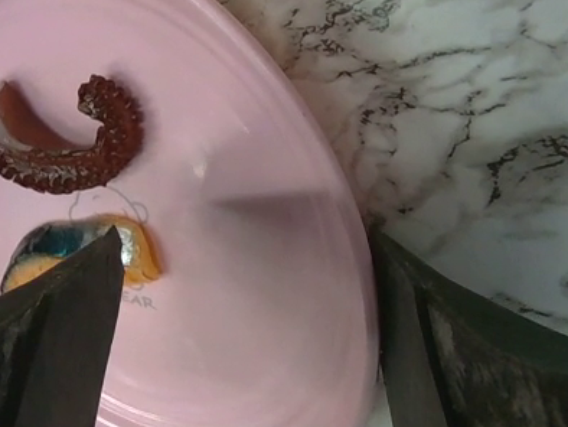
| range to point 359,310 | 0.146m |
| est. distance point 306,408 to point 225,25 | 0.116m |
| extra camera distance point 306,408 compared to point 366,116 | 0.034m |
